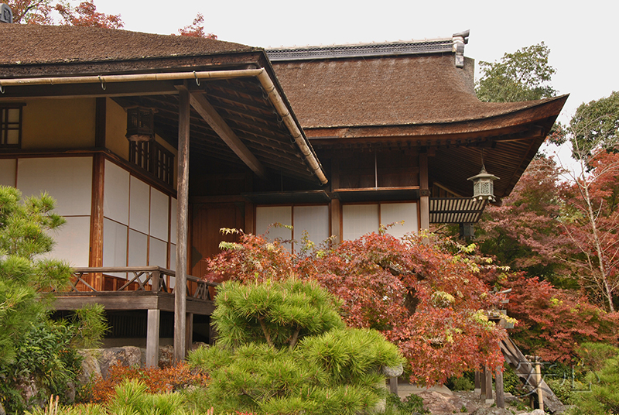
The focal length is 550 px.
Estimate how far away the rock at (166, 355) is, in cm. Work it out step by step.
Edges: (166, 345), (165, 367)
Physical span ≈ 27.9 cm
Apparent span = √((166 − 165)² + (367 − 345)²) = 22 px
Depth = focal length × physical span / apparent span = 550 × 27.9 / 22 = 697.5 cm
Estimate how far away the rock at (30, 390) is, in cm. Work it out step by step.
Edges: (24, 376), (39, 407)
Physical span ≈ 28.1 cm
Apparent span = √((39 − 24)² + (407 − 376)²) = 34 px
Depth = focal length × physical span / apparent span = 550 × 28.1 / 34 = 454.6 cm
